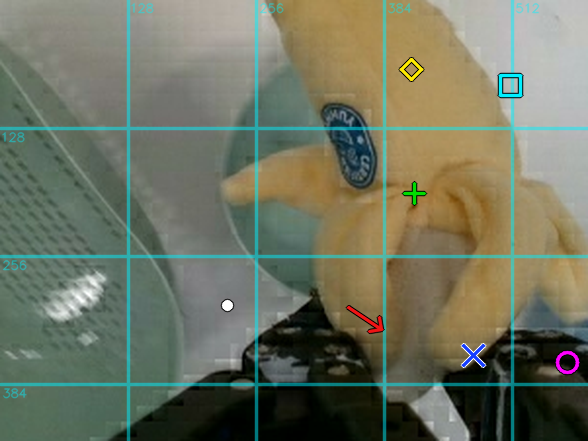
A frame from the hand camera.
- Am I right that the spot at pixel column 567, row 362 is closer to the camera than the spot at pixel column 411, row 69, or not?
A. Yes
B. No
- A.
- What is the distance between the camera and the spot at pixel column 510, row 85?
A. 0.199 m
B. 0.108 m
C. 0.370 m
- C.
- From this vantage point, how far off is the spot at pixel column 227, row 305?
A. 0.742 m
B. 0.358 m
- B.
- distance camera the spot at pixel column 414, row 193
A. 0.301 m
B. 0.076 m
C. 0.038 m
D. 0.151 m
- D.
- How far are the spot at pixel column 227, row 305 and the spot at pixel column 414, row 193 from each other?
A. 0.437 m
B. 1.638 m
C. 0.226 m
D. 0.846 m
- C.
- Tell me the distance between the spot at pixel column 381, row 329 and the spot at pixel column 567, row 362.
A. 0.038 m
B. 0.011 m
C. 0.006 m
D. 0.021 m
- A.
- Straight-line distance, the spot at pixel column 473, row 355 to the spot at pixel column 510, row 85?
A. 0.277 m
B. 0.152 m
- A.
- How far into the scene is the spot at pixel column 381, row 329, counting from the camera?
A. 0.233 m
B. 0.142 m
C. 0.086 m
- B.
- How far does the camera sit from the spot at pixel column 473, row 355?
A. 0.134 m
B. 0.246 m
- A.
